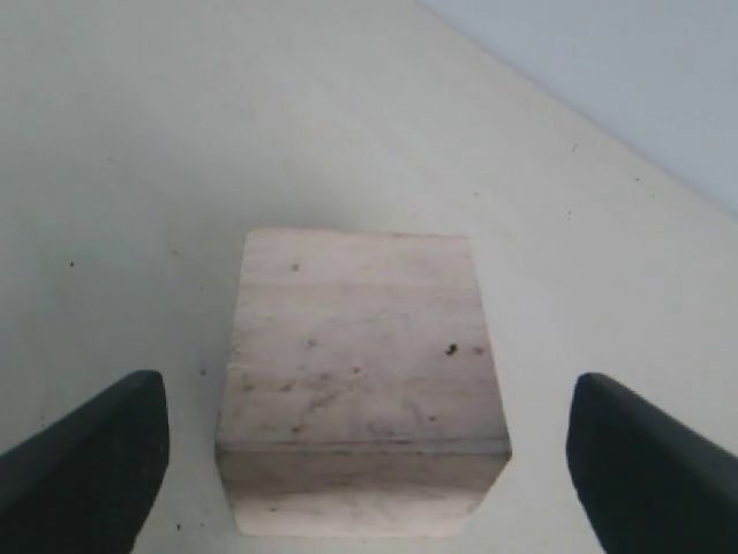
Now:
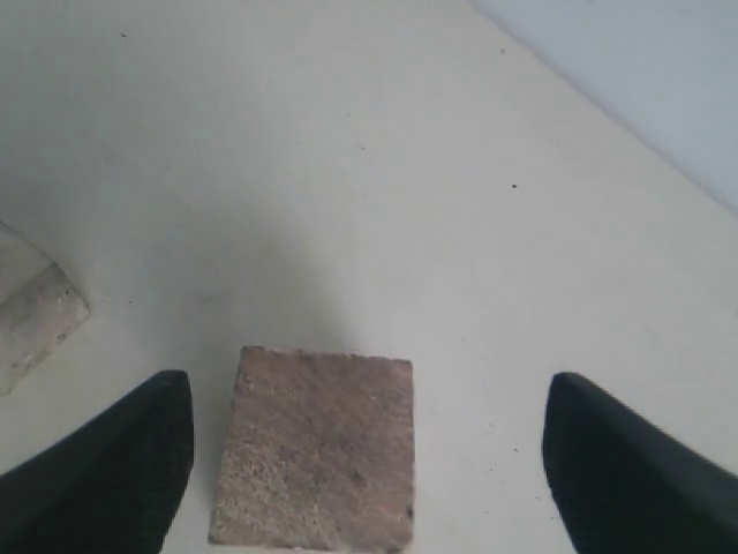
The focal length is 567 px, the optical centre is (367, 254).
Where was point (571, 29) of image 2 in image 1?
out of view
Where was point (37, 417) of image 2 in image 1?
out of view
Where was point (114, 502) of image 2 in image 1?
on the gripper
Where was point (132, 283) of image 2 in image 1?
out of view
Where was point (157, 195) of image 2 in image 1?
out of view
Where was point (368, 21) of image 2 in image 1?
[687, 304]
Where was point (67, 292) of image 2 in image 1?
out of view
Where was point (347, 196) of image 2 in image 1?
out of view
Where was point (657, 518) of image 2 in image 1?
on the gripper
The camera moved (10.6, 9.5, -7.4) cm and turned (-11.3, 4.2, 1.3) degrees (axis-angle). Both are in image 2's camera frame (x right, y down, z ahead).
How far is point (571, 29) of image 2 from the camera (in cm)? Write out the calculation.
Match in image 1: out of view, so can't triangulate
Depth ≈ 27.9 cm
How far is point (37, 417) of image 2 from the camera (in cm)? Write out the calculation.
Match in image 1: out of view, so can't triangulate
Depth ≈ 18.6 cm
